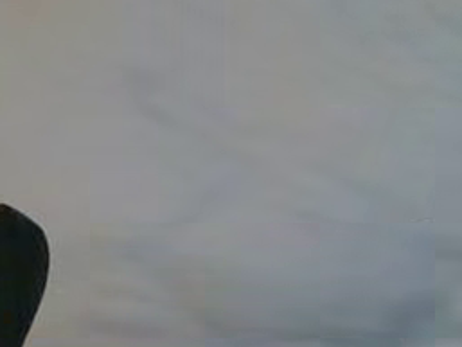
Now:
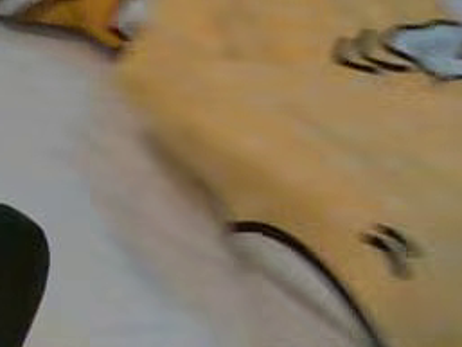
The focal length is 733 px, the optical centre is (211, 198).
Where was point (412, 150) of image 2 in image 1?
out of view
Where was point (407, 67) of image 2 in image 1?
out of view
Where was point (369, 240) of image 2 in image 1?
out of view
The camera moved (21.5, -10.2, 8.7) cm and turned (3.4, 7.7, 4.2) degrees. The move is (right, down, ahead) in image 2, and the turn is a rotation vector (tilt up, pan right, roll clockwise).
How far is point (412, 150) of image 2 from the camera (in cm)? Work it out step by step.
In image 1: out of view, so can't triangulate
Depth ≈ 35.2 cm
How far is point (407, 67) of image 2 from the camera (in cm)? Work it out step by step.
In image 1: out of view, so can't triangulate
Depth ≈ 43.1 cm
